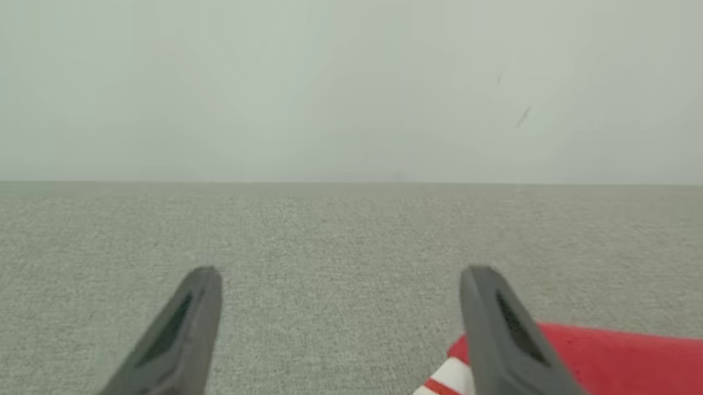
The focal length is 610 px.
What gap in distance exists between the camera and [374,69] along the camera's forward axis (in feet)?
1.660

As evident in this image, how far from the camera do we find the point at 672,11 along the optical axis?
52.2 cm

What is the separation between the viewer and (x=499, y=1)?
1.635 feet

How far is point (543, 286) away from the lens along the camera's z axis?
27.7 cm

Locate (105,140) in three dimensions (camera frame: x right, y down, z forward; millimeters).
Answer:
(-203, -47, 494)

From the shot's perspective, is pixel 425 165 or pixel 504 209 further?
pixel 425 165

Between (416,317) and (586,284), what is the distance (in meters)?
0.090

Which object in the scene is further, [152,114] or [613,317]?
[152,114]

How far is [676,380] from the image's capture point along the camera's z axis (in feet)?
0.578

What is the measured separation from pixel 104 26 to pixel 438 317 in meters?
0.358

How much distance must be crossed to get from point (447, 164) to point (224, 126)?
20.0 centimetres

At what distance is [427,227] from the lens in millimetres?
327

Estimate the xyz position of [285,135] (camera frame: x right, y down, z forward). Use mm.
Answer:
(-57, -52, 517)

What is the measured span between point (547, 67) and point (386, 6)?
15.1 centimetres

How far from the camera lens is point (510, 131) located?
54.6 cm

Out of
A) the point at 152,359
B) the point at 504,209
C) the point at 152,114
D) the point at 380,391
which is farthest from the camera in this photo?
the point at 152,114

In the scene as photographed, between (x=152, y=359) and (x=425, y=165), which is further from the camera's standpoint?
(x=425, y=165)

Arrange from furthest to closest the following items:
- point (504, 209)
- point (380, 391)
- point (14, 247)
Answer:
point (504, 209)
point (14, 247)
point (380, 391)

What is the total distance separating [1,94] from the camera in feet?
1.531

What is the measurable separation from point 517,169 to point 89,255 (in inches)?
15.81

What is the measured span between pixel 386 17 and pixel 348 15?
0.102ft

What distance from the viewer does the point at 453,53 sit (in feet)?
1.676

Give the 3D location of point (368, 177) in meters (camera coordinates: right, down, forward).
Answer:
(0.015, -0.017, 0.544)
